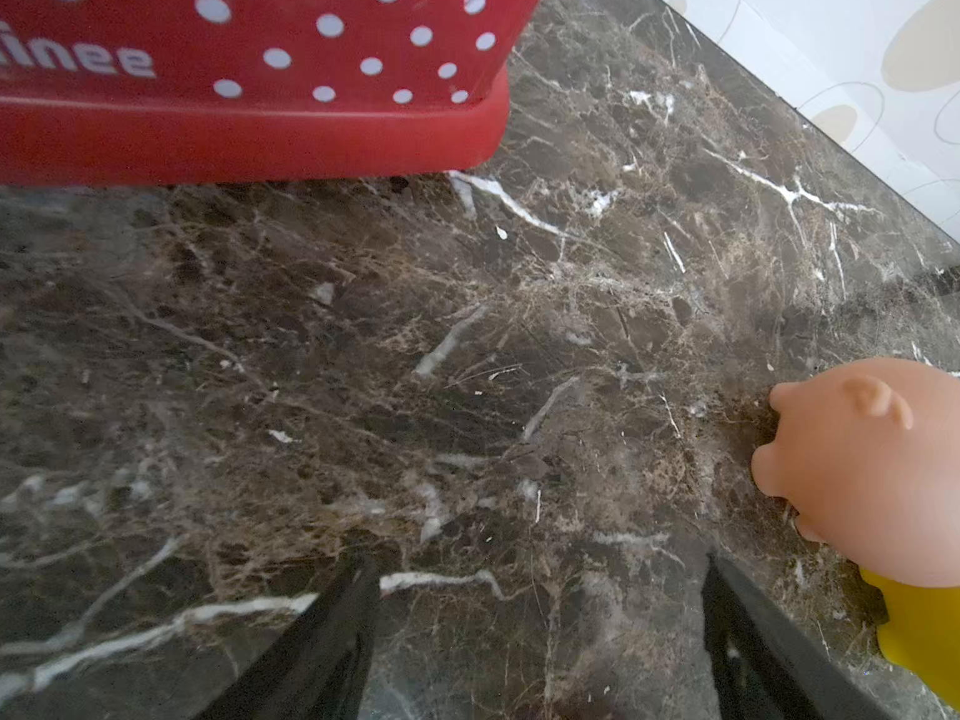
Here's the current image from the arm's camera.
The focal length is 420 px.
Question: A horizontal scan of the image sees the red polka-dot toaster @ (205, 68) before the peach-pink piggy bank @ (906, 471). At which edge, left or right, does the scan finish?
Answer: right

Question: If image x increased to the left instead, would the x of the peach-pink piggy bank @ (906, 471) minus the x of the red polka-dot toaster @ (205, 68) be positive or negative?
Answer: negative

Question: Printing this photo line by line beginning at the top, would the red polka-dot toaster @ (205, 68) start printing earlier than the peach-pink piggy bank @ (906, 471)?
Answer: yes

